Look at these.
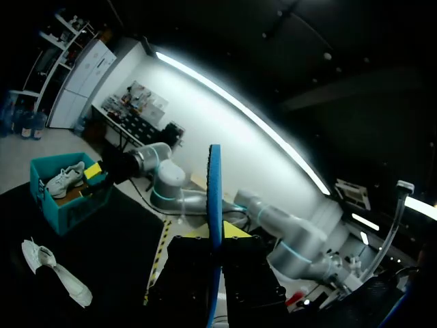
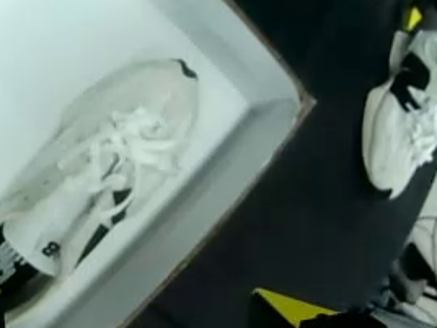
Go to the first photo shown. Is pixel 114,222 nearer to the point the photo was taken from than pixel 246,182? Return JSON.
{"value": true}
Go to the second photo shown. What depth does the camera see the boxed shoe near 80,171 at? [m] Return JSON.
{"value_m": 0.22}
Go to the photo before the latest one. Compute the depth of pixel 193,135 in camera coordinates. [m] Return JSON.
{"value_m": 3.03}
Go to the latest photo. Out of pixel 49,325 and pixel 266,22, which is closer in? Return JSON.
{"value": "pixel 49,325"}
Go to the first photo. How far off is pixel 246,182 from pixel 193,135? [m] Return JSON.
{"value_m": 1.63}
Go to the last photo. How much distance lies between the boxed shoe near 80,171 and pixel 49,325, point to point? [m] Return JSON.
{"value_m": 0.19}
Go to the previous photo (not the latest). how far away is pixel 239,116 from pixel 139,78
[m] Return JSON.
{"value_m": 2.69}
